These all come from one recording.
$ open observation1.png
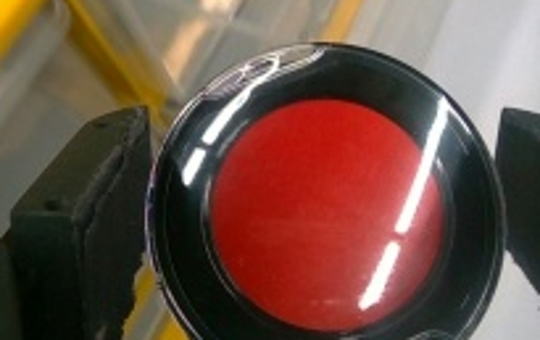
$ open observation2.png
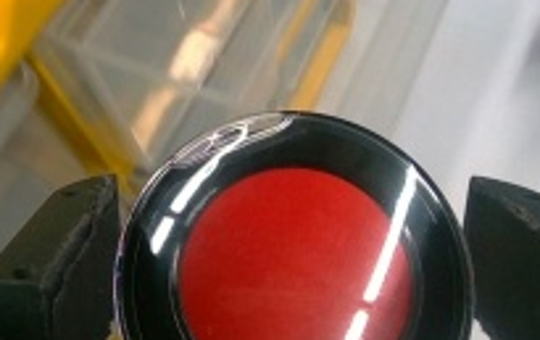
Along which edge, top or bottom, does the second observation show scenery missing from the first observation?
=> Top.
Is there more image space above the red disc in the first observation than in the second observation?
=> No.
